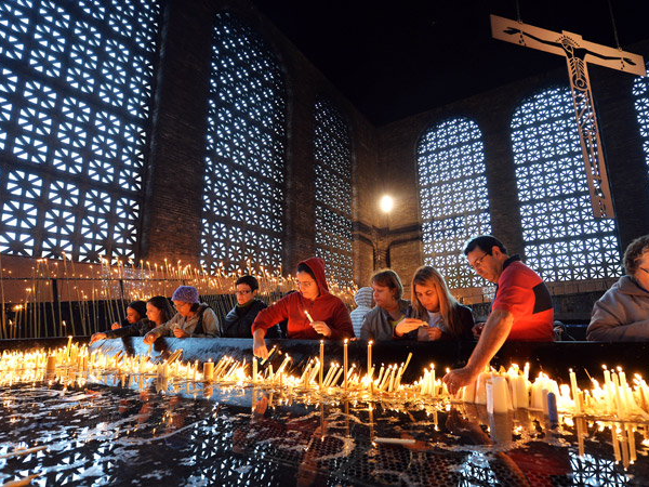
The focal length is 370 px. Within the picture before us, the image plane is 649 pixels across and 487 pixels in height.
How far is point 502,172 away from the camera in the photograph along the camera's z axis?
14.4 meters

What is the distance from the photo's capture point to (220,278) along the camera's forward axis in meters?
8.89

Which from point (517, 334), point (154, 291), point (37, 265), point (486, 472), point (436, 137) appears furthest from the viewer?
point (436, 137)

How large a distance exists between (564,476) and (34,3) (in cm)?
1022

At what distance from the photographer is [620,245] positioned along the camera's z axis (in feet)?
39.0

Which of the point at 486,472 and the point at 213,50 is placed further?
the point at 213,50

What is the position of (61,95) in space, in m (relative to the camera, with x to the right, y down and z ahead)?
(-5.22, -2.93, 7.23)

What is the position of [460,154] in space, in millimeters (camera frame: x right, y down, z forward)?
(5814, -3825, 15682)

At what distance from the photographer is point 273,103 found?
12.6 m

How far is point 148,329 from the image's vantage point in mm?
4837

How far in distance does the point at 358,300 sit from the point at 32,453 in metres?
4.10

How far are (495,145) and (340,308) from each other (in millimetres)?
14214

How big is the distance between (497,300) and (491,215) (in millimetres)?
13833

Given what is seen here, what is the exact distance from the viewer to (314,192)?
13.4 m

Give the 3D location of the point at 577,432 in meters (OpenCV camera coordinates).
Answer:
(0.76, 0.57, 1.10)

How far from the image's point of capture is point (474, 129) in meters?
15.6

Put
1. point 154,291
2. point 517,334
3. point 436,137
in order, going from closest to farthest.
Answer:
point 517,334 < point 154,291 < point 436,137

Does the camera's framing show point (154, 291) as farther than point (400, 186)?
No

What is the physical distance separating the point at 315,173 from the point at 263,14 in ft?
18.1

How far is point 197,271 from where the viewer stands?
28.8 feet

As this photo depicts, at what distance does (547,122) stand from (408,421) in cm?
1588

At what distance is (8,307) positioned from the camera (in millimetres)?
5361

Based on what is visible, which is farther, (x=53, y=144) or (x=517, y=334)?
(x=53, y=144)
